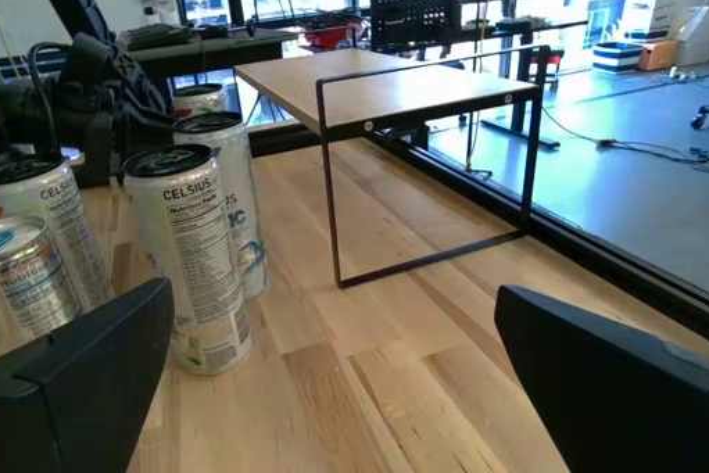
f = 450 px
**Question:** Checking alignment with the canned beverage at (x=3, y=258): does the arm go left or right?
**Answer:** To line up with the canned beverage at (x=3, y=258), the gripper must shift left.

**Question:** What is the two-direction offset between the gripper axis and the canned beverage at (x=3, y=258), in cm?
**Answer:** The sideways and vertical offset from the gripper's axis to the canned beverage at (x=3, y=258) is 16.8 centimetres to the left and 4.4 centimetres down.

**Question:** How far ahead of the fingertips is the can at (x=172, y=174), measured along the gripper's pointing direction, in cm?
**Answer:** Projected onto the approach axis, the distance from the fingertips to the can at (x=172, y=174) comes to 15.1 centimetres.

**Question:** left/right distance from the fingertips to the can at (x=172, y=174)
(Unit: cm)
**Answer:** The TCP must translate sideways to align with the can at (x=172, y=174), by 8.4 centimetres to the left.

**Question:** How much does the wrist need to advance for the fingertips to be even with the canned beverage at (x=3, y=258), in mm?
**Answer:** Projected onto the approach axis, the distance from the fingertips to the canned beverage at (x=3, y=258) comes to 116 millimetres.

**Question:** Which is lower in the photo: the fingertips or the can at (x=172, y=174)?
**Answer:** The fingertips are lower in the photo.

